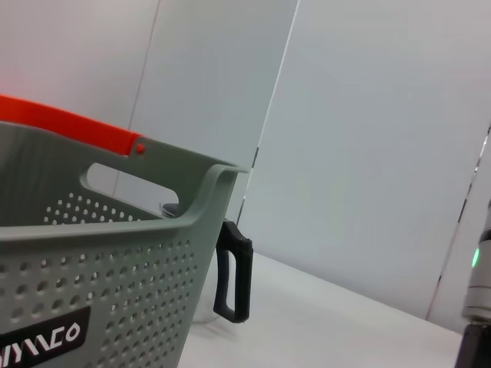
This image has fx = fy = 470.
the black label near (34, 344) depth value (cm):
20.8
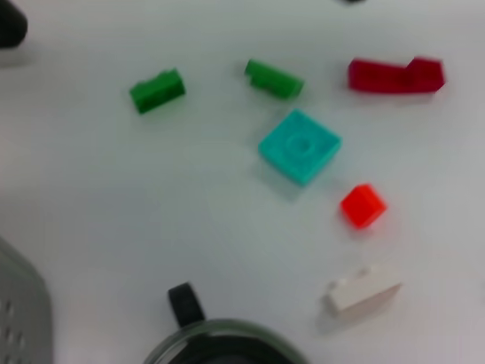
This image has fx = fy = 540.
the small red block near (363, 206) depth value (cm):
26.2
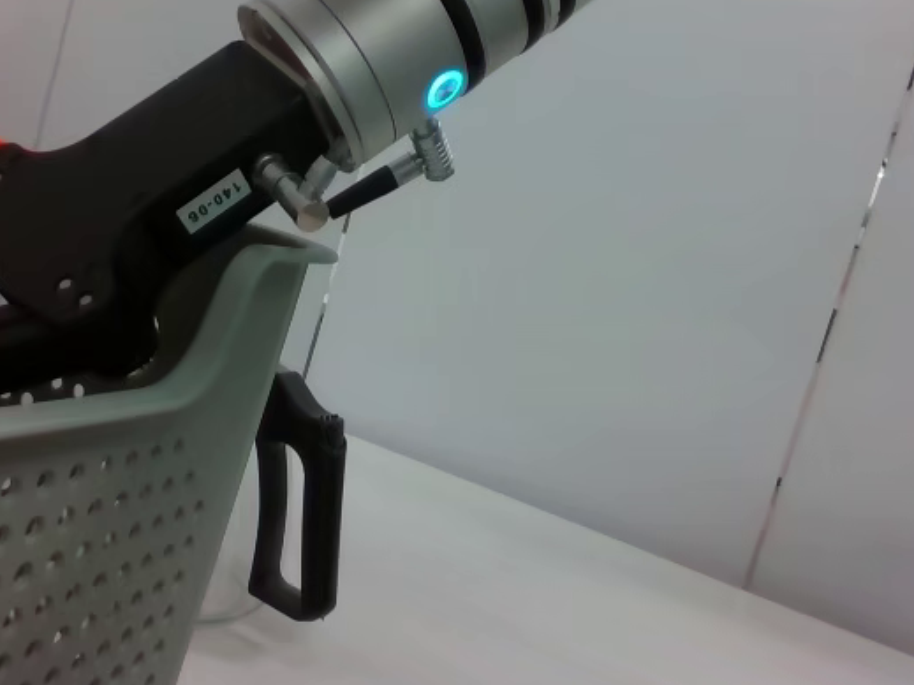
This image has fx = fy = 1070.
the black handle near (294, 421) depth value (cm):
47.6
